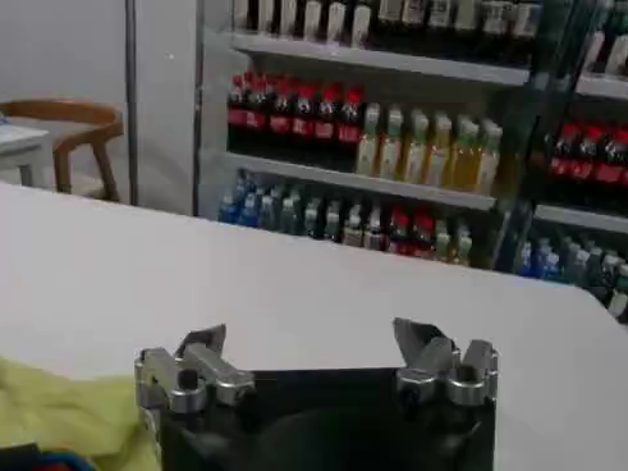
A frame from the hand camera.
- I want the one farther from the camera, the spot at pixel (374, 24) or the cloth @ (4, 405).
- the spot at pixel (374, 24)
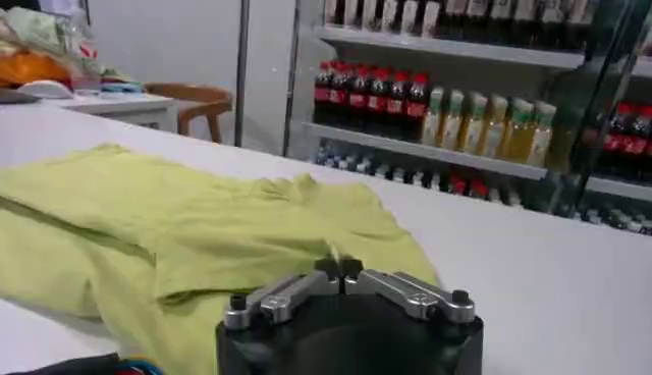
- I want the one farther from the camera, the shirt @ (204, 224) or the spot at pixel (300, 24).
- the spot at pixel (300, 24)
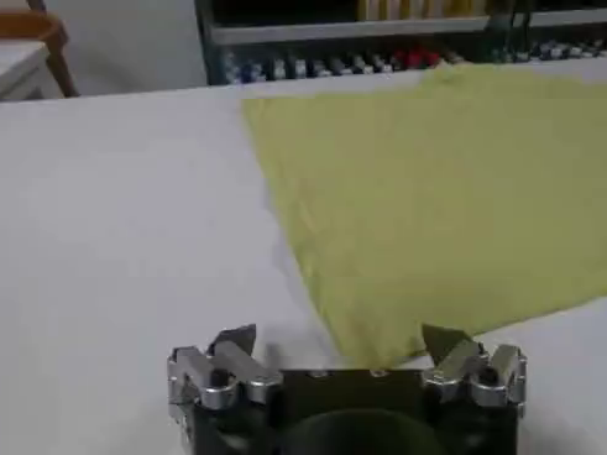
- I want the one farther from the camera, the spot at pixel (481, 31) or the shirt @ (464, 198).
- the spot at pixel (481, 31)
